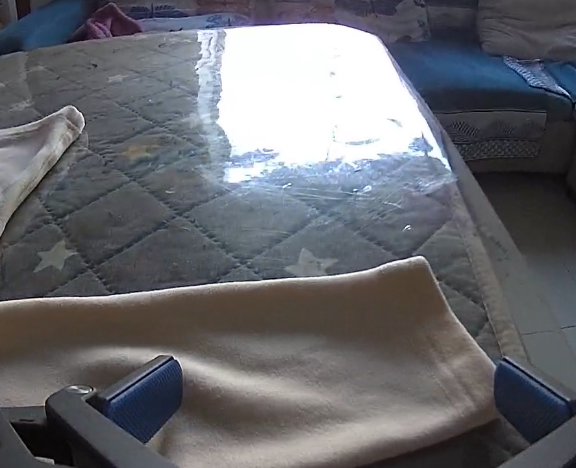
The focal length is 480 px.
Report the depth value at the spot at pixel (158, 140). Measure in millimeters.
320 mm.
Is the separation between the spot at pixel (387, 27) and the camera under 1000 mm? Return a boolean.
False
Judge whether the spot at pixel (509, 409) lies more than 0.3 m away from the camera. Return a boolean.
False
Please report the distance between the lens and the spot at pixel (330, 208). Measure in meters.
0.250 m.
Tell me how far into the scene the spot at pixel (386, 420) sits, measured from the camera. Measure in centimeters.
14.9 cm.
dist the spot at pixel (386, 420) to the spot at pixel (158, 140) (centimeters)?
24.4 cm.
